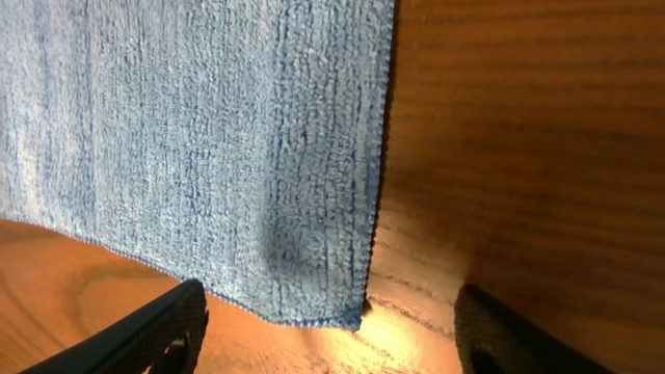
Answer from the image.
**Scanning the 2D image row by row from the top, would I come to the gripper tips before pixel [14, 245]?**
no

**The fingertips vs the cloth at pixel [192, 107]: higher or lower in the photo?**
lower

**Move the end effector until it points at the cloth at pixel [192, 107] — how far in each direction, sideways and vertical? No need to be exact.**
0.05 m left, 0.04 m up

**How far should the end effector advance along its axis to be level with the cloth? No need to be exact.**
0.06 m

